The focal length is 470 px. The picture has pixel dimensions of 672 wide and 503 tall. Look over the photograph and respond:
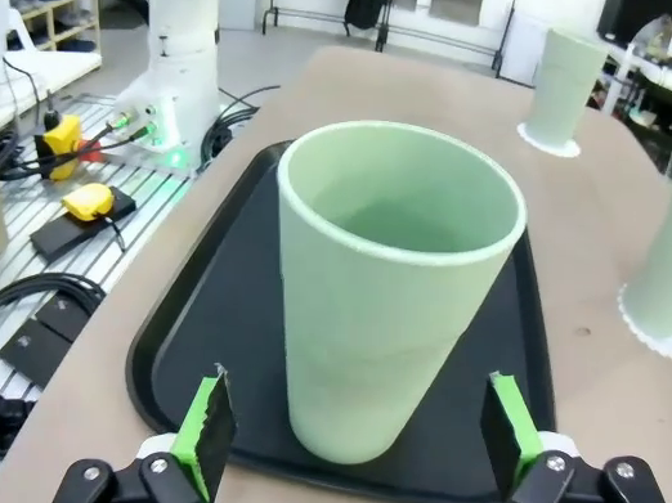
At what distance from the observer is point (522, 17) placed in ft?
10.780

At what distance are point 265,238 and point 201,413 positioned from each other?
265mm

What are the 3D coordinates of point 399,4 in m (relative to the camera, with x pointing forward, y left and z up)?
(3.556, -0.526, 2.091)

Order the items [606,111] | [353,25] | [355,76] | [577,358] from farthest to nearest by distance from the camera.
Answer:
[353,25] > [606,111] > [355,76] > [577,358]

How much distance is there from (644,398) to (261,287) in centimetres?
30.0

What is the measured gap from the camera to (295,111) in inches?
22.26

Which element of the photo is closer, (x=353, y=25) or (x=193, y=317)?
(x=193, y=317)

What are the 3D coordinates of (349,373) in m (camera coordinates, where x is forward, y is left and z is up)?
(0.176, -0.005, -0.047)

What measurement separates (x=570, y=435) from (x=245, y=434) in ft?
0.672

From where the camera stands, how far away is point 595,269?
1.295 feet

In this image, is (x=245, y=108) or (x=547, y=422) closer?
(x=547, y=422)

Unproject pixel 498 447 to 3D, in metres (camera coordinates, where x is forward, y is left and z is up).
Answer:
(0.112, -0.043, -0.052)

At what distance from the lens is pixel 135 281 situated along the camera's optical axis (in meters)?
0.323

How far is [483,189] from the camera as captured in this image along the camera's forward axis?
17.9cm

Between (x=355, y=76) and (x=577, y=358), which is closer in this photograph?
(x=577, y=358)

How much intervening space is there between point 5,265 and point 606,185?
784mm

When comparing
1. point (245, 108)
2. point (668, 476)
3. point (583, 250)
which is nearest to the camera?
point (668, 476)

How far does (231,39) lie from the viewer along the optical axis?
3488 mm

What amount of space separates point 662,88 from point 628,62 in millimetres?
330

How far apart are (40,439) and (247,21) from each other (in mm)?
4044

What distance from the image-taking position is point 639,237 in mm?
448

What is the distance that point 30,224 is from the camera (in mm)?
565

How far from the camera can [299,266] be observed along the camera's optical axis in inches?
5.97
